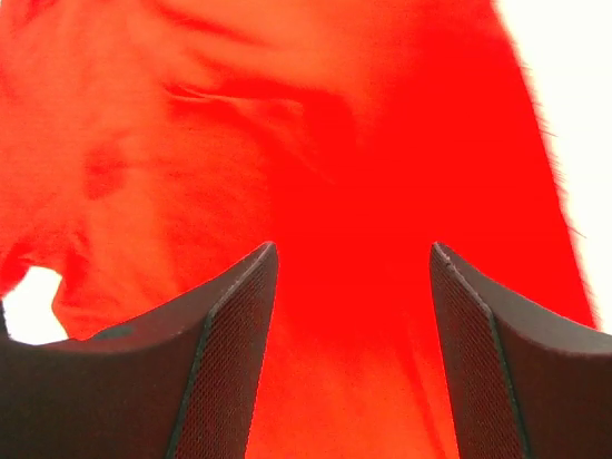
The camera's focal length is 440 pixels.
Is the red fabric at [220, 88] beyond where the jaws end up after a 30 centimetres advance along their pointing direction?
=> No.
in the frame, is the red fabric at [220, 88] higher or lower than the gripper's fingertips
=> Higher.
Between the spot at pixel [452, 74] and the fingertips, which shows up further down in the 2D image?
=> The fingertips.
